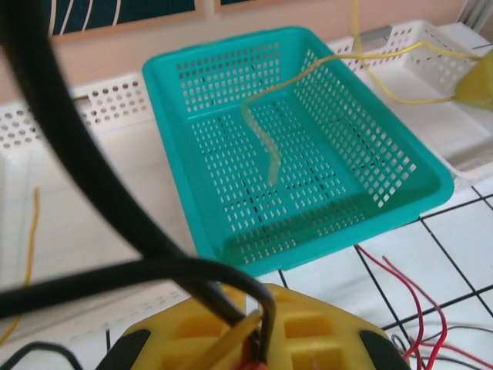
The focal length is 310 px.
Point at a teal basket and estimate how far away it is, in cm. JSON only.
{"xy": [358, 177], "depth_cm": 41.3}
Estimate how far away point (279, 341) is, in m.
0.061
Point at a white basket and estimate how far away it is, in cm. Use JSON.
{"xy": [456, 130], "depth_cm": 48.1}
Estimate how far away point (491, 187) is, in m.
0.420
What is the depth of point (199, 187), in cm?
36.0
